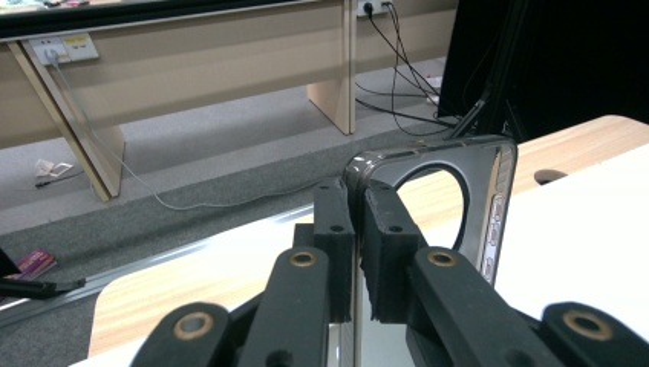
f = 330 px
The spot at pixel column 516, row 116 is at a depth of 135.9 centimetres.
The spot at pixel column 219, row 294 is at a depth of 32.6 centimetres.
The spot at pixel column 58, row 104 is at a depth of 120.6 centimetres.
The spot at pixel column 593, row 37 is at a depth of 103.9 centimetres.
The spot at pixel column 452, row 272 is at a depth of 6.6 centimetres.
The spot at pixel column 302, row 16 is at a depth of 137.5 centimetres.
